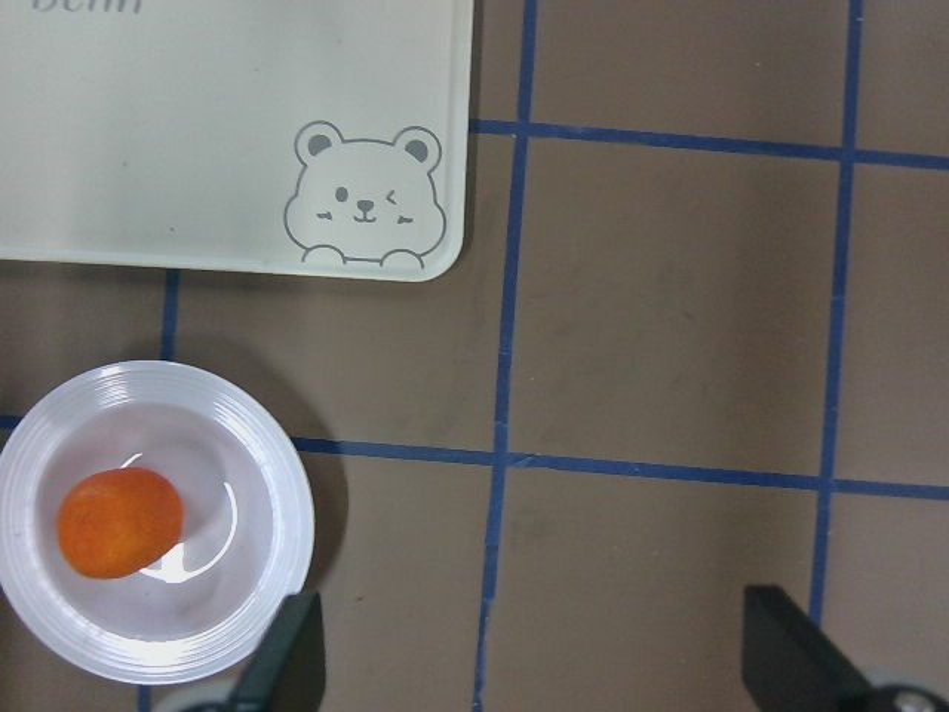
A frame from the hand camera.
Euclidean distance to the orange from fingertips (inches) = 14.4
gripper move toward the tray at (285, 137) (inches; positive means left and up and forward) = (6.0, 7.3, 13.9)
fingertips to the plate at (175, 622) along approach axis (inches) = 12.4
required lateral move for the plate at (175, 622) = left
gripper-frame vertical shift to the plate at (175, 622) (inches; use signs: + is up) = -6.4
